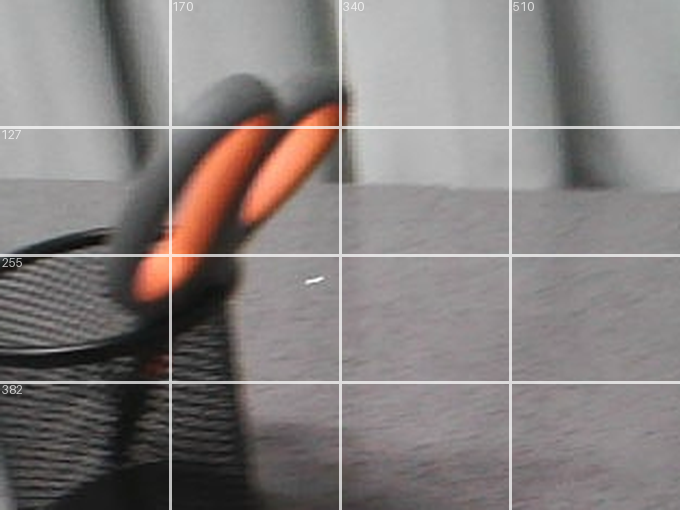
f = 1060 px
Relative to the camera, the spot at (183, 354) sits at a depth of 0.300 m.
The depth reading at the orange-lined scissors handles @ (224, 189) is 0.261 m.
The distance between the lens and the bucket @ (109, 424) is 0.292 m.
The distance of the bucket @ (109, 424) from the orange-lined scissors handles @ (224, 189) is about 0.079 m.
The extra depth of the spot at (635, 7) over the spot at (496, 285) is 0.107 m.
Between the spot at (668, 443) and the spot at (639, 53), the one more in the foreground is the spot at (668, 443).
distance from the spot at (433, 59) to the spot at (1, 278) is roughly 0.351 m
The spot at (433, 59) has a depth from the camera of 0.630 m.
